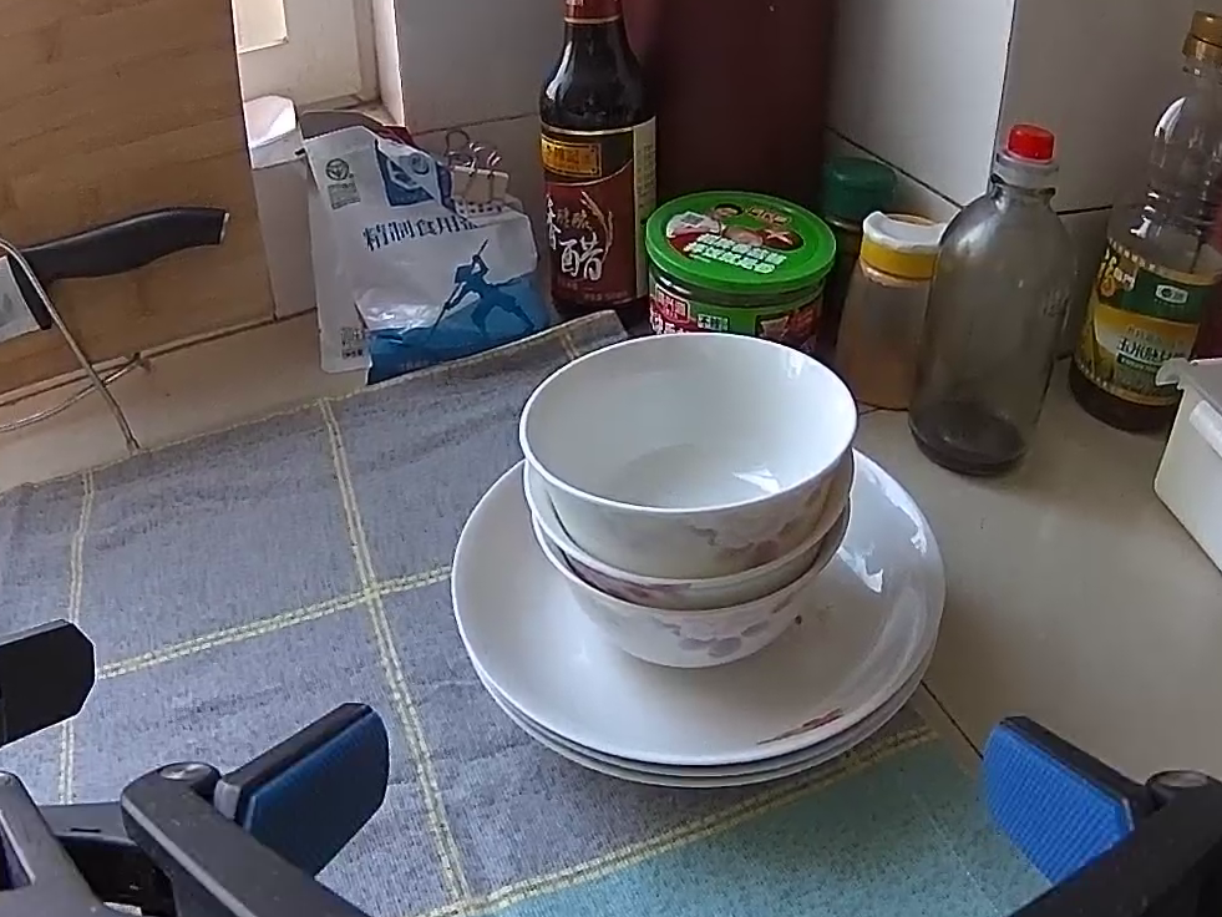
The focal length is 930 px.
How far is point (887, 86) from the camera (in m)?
0.506
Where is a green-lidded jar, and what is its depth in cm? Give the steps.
Position in the image: (741, 262)
Endpoints: (646, 254), (825, 279)
Size in pixels = √((825 - 646)² + (279 - 254)²) = 181 px
Actual size ≈ 9.6 cm
Depth = focal length · actual size / size in pixels = 930 · 9.6 / 181 = 49.3 cm
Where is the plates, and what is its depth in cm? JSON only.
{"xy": [872, 647], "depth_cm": 33.1}
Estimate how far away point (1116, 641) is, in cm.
38.1
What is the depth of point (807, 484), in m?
0.272
